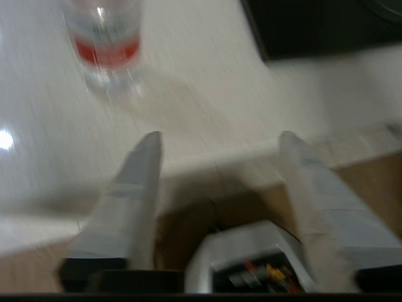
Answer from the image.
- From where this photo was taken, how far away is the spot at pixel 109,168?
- From the viewpoint of this photo, the spot at pixel 109,168 is 29.8 cm away.
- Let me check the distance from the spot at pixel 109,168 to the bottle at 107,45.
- The distance from the spot at pixel 109,168 to the bottle at 107,45 is 12.8 cm.
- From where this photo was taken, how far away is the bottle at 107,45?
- The depth of the bottle at 107,45 is 23.7 cm.
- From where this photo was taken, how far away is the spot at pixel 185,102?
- The z-distance from the camera to the spot at pixel 185,102 is 34.3 cm.
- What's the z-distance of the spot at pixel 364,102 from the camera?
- In this image, the depth of the spot at pixel 364,102 is roughly 41.0 cm.
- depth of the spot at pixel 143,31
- In this image, the depth of the spot at pixel 143,31 is roughly 36.0 cm.
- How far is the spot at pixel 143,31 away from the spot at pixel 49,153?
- Measured point to point, the spot at pixel 143,31 and the spot at pixel 49,153 are 19.6 cm apart.
